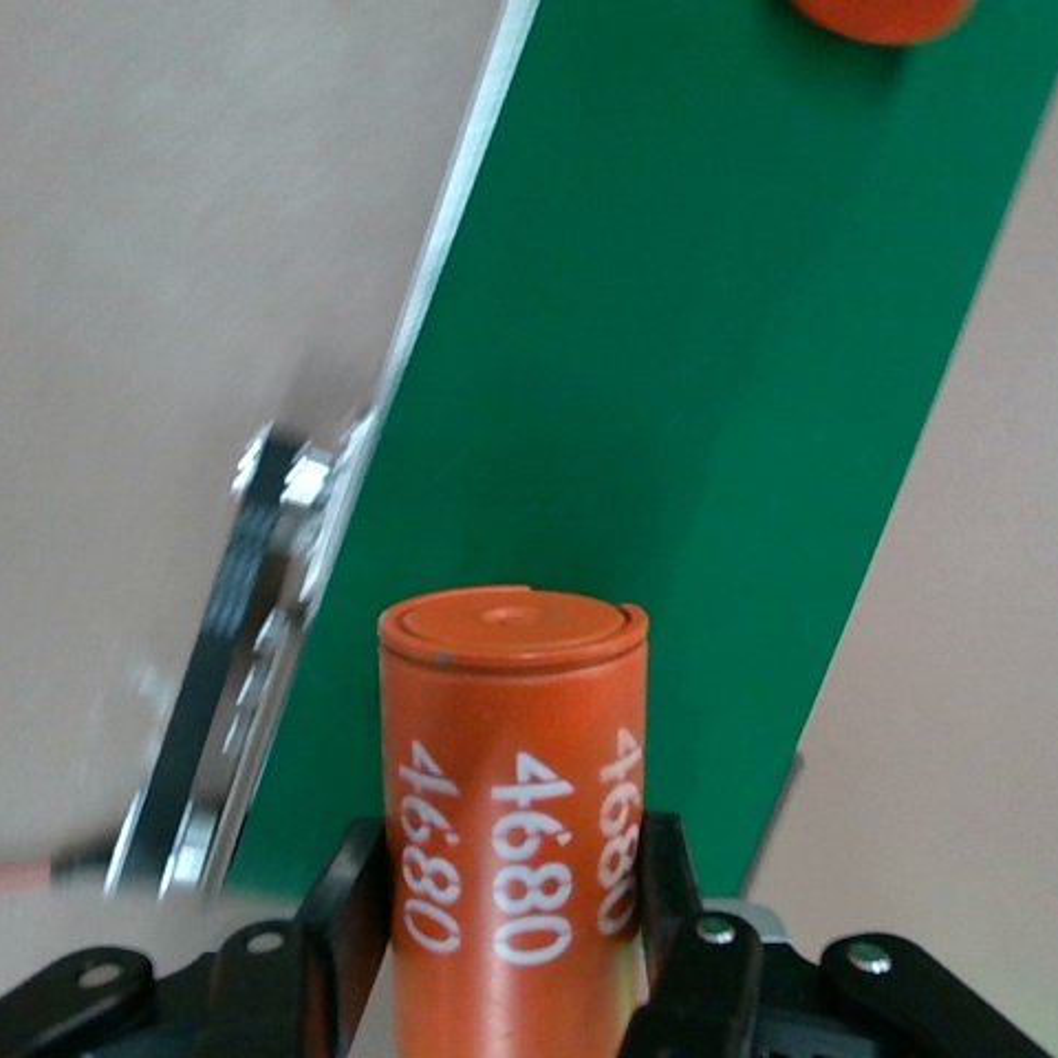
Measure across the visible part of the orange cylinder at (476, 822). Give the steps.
Actual span ≈ 4.2 cm
Opposite edges: (386, 822), (640, 822)
Apparent span = 640 − 386 = 254 px
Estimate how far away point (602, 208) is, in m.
0.22
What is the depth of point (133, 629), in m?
0.27
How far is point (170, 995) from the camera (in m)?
0.11
